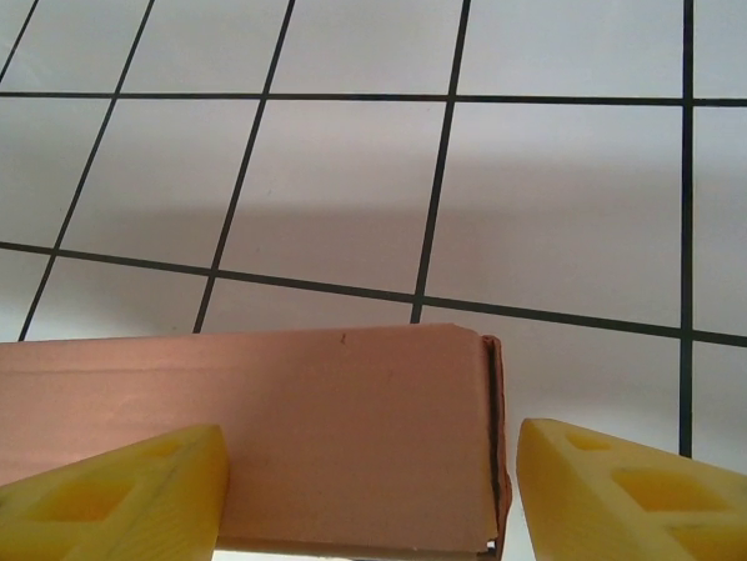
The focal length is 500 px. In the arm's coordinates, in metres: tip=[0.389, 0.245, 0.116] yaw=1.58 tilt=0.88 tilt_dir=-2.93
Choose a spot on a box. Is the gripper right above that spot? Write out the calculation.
Box: pixel (274, 437)
Spot straight below the gripper: (370, 449)
Gap right in the picture ≈ -0.017 m
Gap up in the picture ≈ 0.002 m
Picture right, in the arm's axes = (cos(yaw), sin(yaw)) = (cos(1.58), sin(1.58)) = (-0.009, 1.000)
Picture up, in the arm's axes = (-sin(yaw), cos(yaw)) = (-1.000, -0.009)
Move = gap right * picture right + gap up * picture up = -0.017 * (-0.009, 1.000) + 0.002 * (-1.000, -0.009) = (-0.002, -0.017) m
New position = tip + move = (0.389, 0.245) + (-0.002, -0.017) = (0.387, 0.228) m
Distance to move = sqrt((-0.002)^2 + (-0.017)^2) = 0.017 m
Lined up (within 0.02 m)? 0.017 < 0.02, so yes
